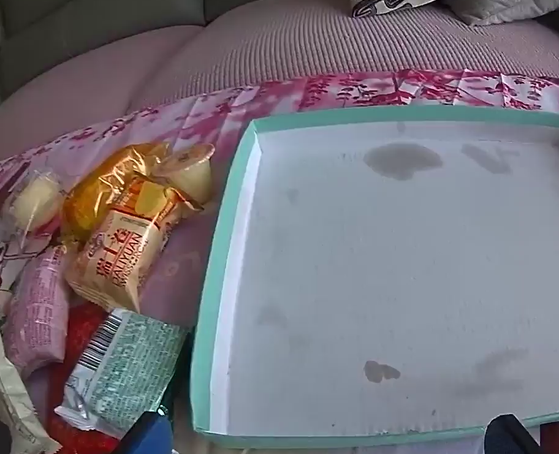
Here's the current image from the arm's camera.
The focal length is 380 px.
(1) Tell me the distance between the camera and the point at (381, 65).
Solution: 41.0 cm
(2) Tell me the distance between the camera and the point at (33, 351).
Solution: 18.3 cm
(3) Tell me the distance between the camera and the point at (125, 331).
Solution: 17.7 cm
